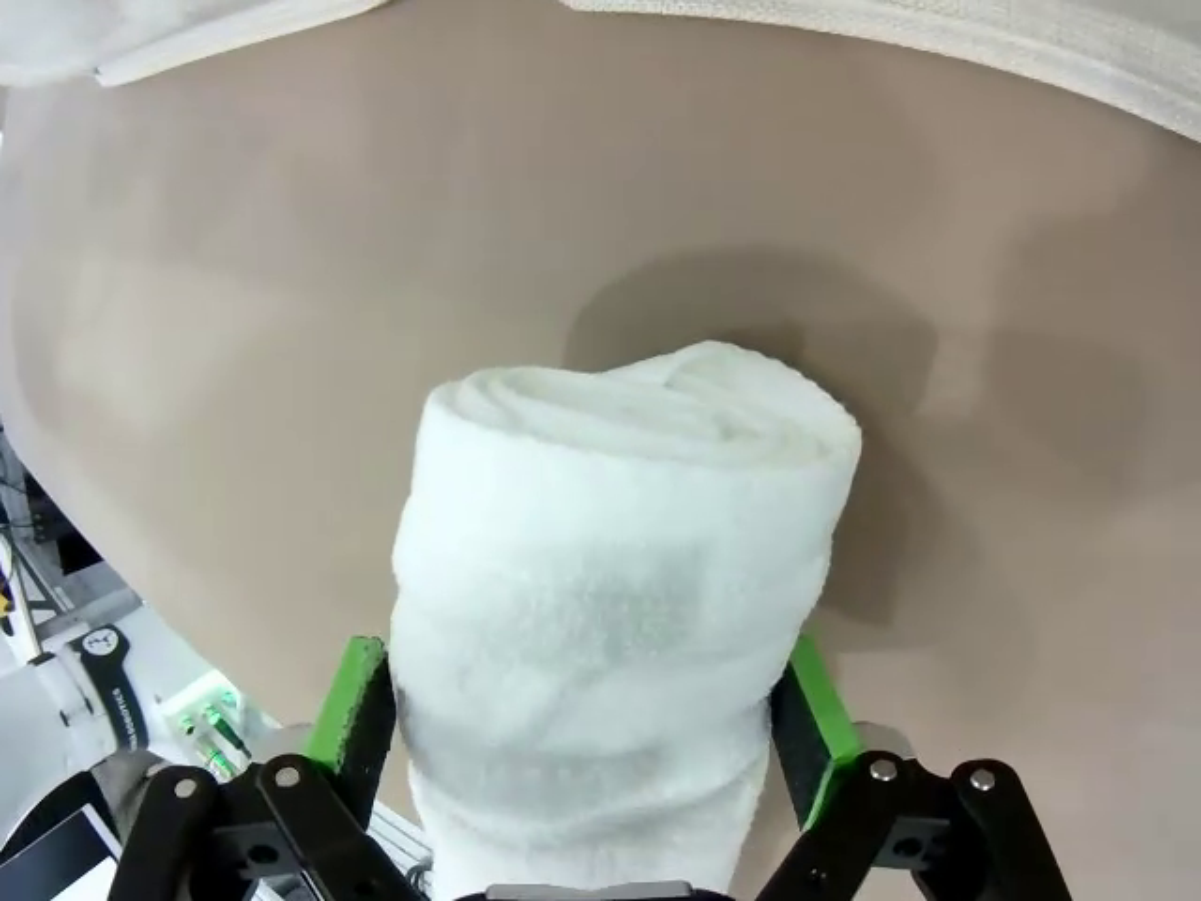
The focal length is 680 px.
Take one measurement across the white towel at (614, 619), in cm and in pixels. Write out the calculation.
True span: about 7.1 cm
Opposite edges: (390, 627), (810, 613)
Span in the image = sqrt((810 - 390)^2 + (627 - 613)^2) = 420 px
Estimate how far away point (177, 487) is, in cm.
28.7
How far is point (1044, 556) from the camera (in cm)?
12.6
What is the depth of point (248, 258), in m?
0.219
